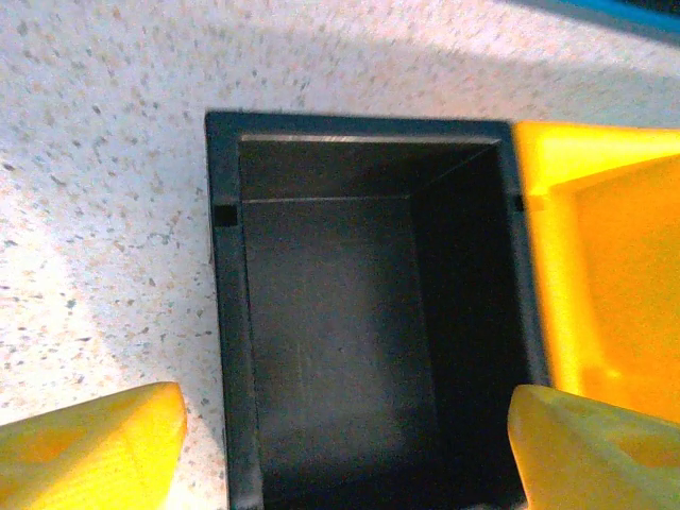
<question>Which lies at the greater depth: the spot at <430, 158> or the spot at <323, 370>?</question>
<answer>The spot at <323, 370>.</answer>
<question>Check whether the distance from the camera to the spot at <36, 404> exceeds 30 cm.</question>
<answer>No.</answer>
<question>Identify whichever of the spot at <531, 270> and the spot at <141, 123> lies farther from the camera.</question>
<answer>The spot at <141, 123>.</answer>
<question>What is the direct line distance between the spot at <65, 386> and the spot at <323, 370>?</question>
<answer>11.4 cm.</answer>
